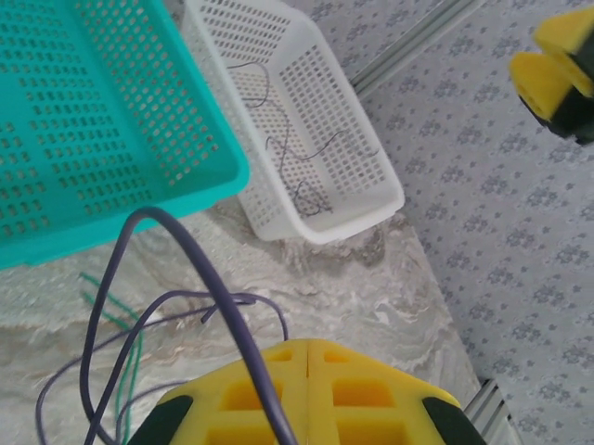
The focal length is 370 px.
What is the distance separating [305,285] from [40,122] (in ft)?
1.123

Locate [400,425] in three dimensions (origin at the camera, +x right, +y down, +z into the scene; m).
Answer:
(0.016, 0.032, 0.058)

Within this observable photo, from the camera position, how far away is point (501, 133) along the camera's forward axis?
2.331 feet

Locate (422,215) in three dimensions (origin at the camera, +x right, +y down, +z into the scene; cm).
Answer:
(27.7, -1.7, 83.1)

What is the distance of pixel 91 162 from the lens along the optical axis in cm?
35.3

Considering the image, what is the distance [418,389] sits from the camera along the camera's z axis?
0.216 ft

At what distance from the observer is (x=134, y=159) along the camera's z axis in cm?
38.5

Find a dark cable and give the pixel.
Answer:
(212, 278)

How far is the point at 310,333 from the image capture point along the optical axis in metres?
0.462

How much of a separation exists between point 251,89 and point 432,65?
44.9cm

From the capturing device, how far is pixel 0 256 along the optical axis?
0.194 meters

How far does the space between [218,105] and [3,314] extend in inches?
9.71

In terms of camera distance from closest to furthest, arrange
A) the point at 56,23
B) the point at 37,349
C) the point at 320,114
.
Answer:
the point at 37,349
the point at 56,23
the point at 320,114

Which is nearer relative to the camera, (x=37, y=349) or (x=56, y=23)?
(x=37, y=349)

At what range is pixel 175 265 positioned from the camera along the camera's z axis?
37.5cm

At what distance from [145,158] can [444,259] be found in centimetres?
65.4

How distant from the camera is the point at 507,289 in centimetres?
72.3

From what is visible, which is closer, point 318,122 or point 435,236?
point 318,122
